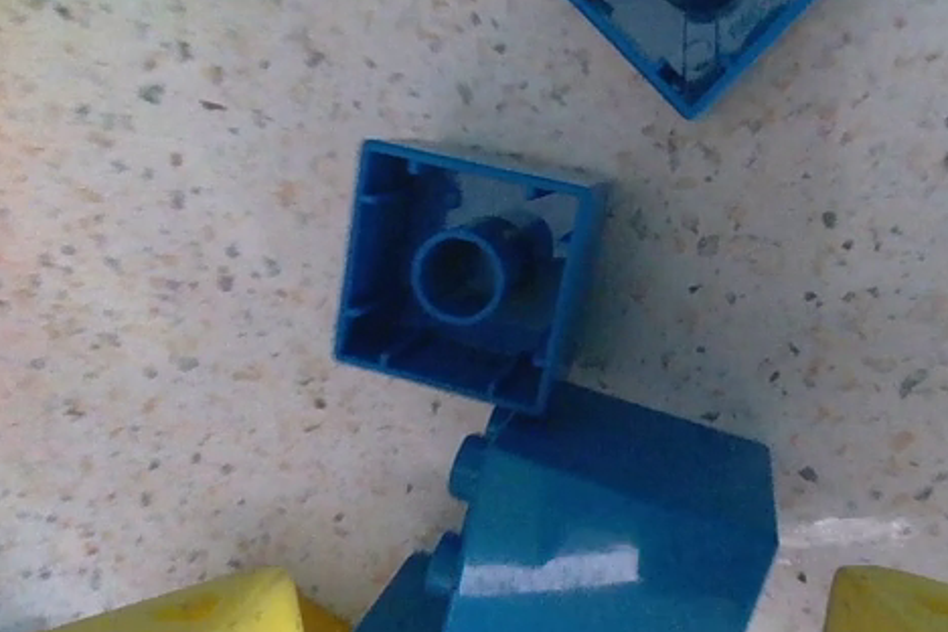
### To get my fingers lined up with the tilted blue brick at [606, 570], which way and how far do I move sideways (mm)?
It comes to 6 millimetres to the right.

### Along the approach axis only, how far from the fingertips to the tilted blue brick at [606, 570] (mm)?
About 9 millimetres.

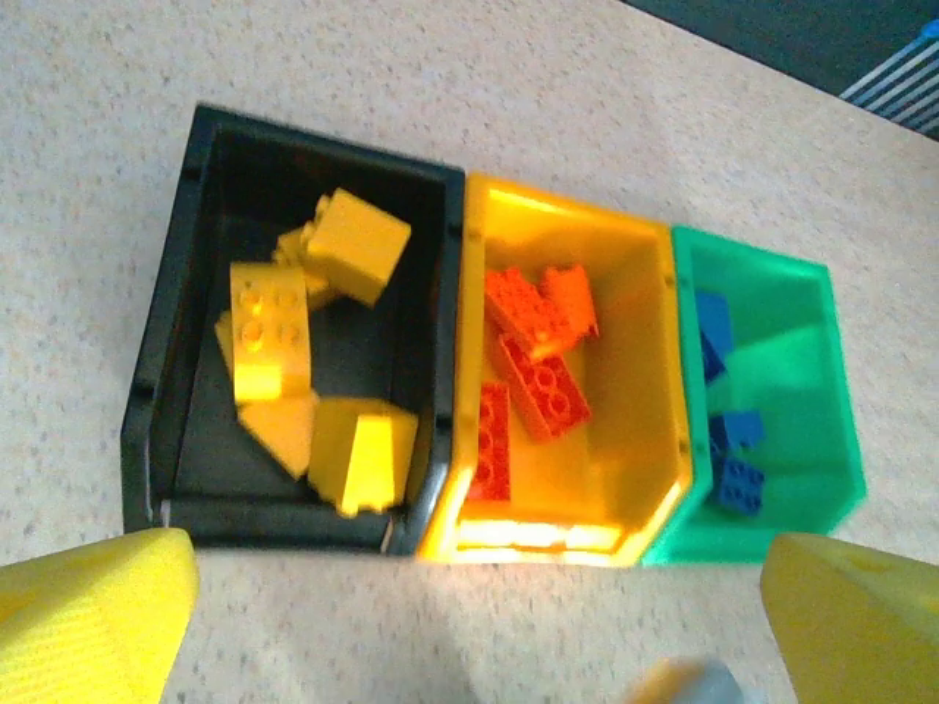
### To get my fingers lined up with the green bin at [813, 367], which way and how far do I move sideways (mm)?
It comes to 203 millimetres to the right.

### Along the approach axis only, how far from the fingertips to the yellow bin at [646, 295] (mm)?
About 224 millimetres.

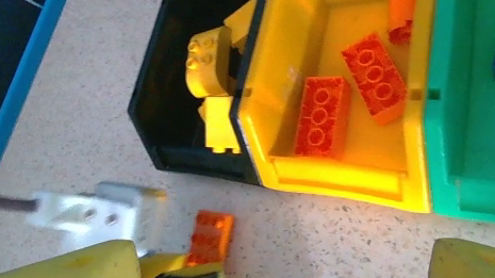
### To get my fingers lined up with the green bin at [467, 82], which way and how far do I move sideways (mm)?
It comes to 124 millimetres to the right.

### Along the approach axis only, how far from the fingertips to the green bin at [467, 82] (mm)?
About 186 millimetres.

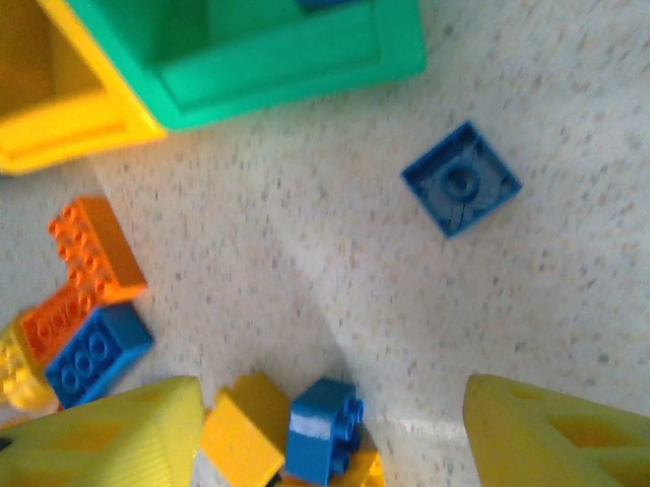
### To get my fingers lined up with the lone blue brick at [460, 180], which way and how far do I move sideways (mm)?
It comes to 48 millimetres to the right.

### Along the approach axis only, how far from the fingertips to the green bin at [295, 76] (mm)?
About 100 millimetres.

